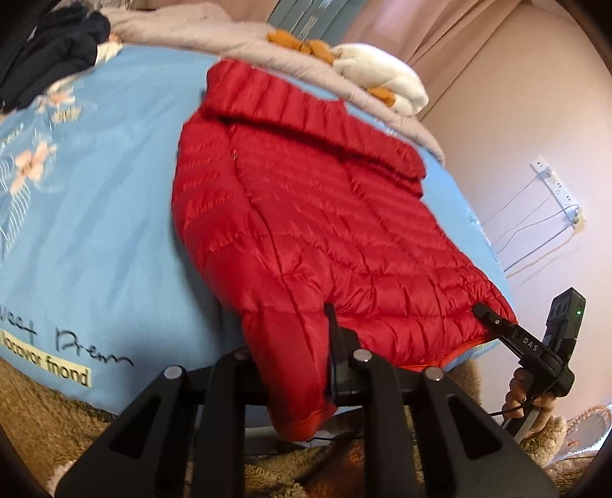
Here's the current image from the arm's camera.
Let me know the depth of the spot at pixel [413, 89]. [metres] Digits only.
0.75
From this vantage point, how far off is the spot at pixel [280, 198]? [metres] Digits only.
0.19
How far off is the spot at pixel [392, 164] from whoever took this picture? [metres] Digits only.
0.36
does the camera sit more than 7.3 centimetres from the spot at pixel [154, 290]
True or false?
true
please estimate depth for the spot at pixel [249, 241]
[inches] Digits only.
5
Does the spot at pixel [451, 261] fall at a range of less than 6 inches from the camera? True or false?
false
